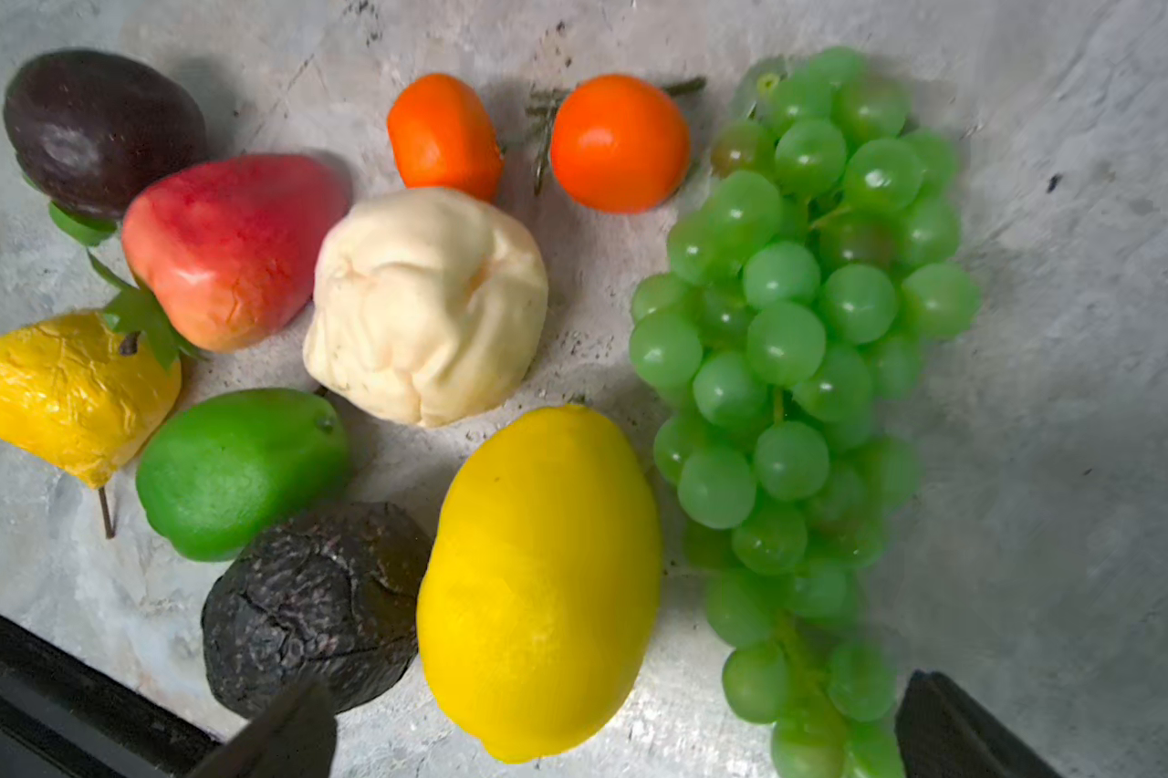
Question: Wiping the photo from its right edge toward its left edge, which gets reached sooner, the red apple or the lemon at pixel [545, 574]?
Answer: The lemon

Question: Suppose you tipped the photo onto its side so its top edge faced right. Which of the red apple or the lemon would sit nearer the left edge?
Answer: The lemon

Question: From the viewpoint of someone facing the lens, which side is the lemon on when compared to the red apple, right or left?
Answer: Left

